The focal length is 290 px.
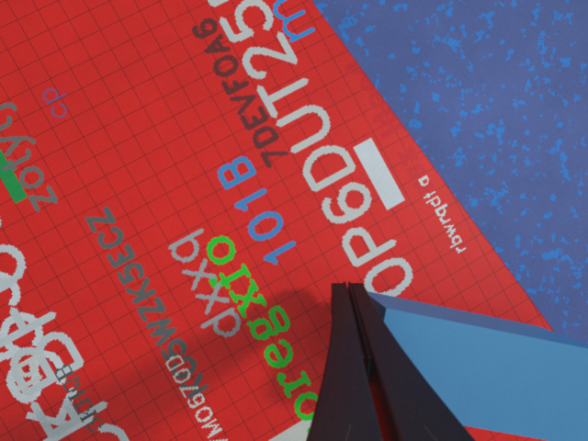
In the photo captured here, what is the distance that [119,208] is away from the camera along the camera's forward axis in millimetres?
112

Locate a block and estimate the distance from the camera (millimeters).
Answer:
(495, 368), 94 millimeters

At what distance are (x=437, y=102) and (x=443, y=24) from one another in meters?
0.03

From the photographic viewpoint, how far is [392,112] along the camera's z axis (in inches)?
4.70

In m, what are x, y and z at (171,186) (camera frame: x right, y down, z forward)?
(-0.047, -0.013, 0.113)

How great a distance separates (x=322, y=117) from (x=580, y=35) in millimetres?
117

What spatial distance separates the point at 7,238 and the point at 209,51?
103 mm

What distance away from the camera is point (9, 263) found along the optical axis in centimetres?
10.9

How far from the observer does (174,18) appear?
0.375ft

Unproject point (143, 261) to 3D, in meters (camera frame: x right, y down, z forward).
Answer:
(-0.057, 0.016, 0.112)

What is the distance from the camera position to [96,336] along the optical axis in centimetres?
11.1

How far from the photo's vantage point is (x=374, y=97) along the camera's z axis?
11.9 centimetres

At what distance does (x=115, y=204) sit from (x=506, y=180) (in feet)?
0.52

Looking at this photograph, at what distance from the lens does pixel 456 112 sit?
0.12 meters

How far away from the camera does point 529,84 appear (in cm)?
12.3
